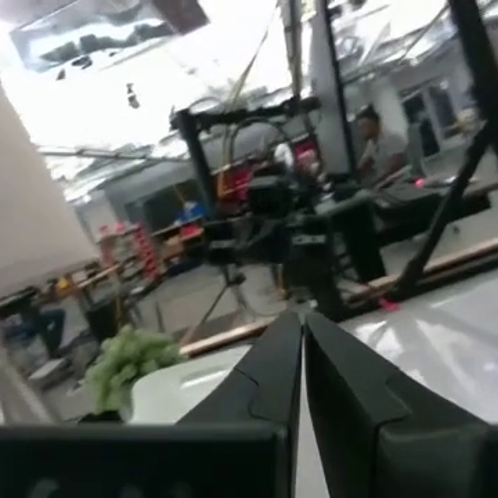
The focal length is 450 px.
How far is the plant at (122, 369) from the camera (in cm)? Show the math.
Real span ≈ 13.5 cm
Opposite edges: (91, 400), (161, 333)
Span in the image = √((161 - 91)² + (400 - 333)²) = 97 px
Depth = focal length · real span / span in the image = 450 · 13.5 / 97 = 62.6 cm
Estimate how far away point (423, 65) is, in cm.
400.3
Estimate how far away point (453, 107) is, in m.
4.028
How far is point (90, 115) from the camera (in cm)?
422.0
